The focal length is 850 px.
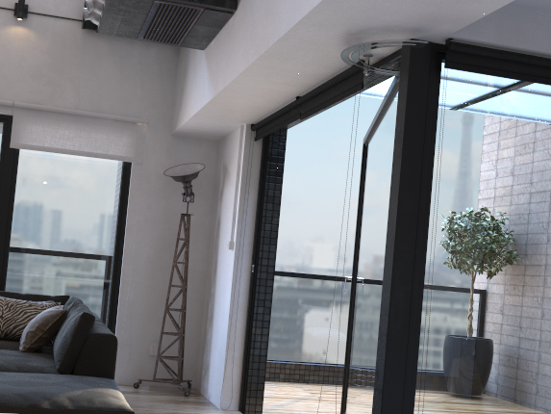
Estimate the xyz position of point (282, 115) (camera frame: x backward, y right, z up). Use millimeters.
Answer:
(-5461, 43, 584)

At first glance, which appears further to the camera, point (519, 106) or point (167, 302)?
point (167, 302)

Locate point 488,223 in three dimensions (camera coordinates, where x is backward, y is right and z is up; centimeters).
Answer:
(-381, 95, -8)

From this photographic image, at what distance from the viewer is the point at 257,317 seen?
6.12 m

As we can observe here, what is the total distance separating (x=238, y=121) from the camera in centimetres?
611

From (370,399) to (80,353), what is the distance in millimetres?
1585

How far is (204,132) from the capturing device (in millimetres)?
6718

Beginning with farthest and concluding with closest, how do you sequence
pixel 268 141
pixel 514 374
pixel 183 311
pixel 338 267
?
1. pixel 338 267
2. pixel 183 311
3. pixel 268 141
4. pixel 514 374

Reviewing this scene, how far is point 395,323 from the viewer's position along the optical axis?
362 cm

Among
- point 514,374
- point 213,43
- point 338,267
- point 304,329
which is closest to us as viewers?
point 514,374

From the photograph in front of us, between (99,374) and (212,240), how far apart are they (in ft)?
8.03

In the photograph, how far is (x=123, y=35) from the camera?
565 cm

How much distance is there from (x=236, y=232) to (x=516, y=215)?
8.72ft

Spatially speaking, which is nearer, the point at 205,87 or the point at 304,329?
the point at 205,87

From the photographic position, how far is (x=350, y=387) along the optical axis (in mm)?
5626

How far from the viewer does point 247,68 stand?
452 cm

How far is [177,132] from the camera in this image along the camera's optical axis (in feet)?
22.4

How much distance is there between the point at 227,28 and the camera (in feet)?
16.8

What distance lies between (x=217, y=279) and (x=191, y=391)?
0.97 meters

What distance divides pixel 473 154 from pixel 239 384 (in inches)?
115

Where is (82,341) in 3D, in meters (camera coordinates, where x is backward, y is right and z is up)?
(-4.60, -1.05, -0.73)

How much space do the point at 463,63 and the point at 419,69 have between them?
0.19 metres

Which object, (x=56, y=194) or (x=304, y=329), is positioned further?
(x=304, y=329)
